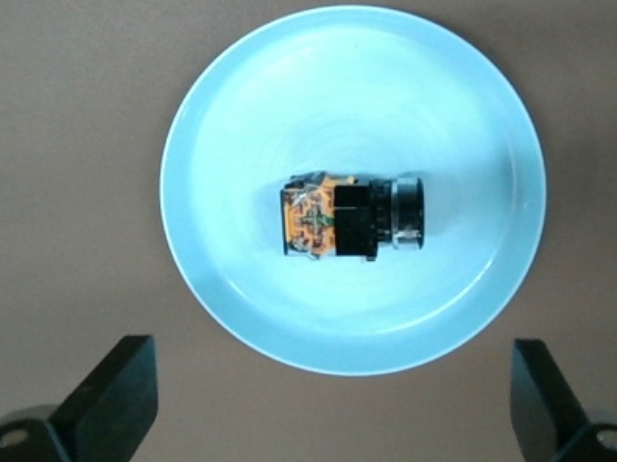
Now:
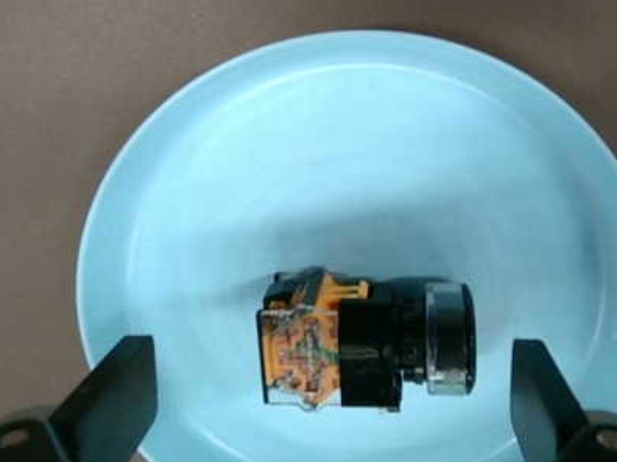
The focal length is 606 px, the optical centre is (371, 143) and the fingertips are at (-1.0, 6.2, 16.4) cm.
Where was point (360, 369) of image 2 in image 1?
[348, 228]
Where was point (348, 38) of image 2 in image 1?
[338, 11]
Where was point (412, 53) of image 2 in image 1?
[383, 22]
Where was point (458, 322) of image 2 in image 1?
[413, 201]
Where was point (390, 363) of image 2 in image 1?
[368, 227]
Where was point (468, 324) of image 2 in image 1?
[419, 202]
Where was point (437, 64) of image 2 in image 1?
[398, 28]
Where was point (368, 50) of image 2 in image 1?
[353, 20]
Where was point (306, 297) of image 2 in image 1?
[313, 182]
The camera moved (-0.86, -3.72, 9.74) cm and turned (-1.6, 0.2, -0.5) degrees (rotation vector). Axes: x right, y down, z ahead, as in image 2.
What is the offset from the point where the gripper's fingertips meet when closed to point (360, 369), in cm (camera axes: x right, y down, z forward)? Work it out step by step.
In image 1: (348, 228)
Lens distortion: small
Corrected for the turn = (348, 228) rotated by (1.6, -0.2, 0.5) degrees = (345, 211)
Shift in y = 211 − 369 = -158 px
Pixels from centre = 211 − 143 = 68 px
Depth = (focal length × move down − pixels from centre × move ahead) / shift = (606 × (-3.72) − 68 × 9.74) / (-158) = (-2254.32 − 662.32) / (-158) = -2916.64 / (-158) = 18.5 cm
Right of the camera = (x − centre x) × depth / focal length = (360 − 371) × 18.5 / 606 = -0.3 cm
Down from the camera = (y − centre y) × depth / focal length = (369 − 143) × 18.5 / 606 = 6.9 cm
Offset = (right, down, depth) − fingertips = (-0.3, 6.9, 18.5) − (-1.0, 6.2, 16.4) = (0.7, 0.7, 2.1) cm
Between the fingers? no
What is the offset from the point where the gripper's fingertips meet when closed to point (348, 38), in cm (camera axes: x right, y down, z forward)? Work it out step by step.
In image 1: (338, 11)
Lens distortion: small
Corrected for the turn = (338, 11) rotated by (1.6, -0.2, 0.5) degrees = (337, -7)
Shift in y = -7 − 38 = -45 px
Pixels from centre = -7 − 143 = -150 px
Depth = (focal length × move down − pixels from centre × move ahead) / shift = (606 × (-3.72) − (-150) × 9.74) / (-45) = (-2254.32 − (-1461)) / (-45) = -793.32 / (-45) = 17.6 cm
Right of the camera = (x − centre x) × depth / focal length = (348 − 371) × 17.6 / 606 = -0.7 cm
Down from the camera = (y − centre y) × depth / focal length = (38 − 143) × 17.6 / 606 = -3.0 cm
Offset = (right, down, depth) − fingertips = (-0.7, -3.0, 17.6) − (-1.0, 6.2, 16.4) = (0.3, -9.2, 1.2) cm
Between the fingers? no
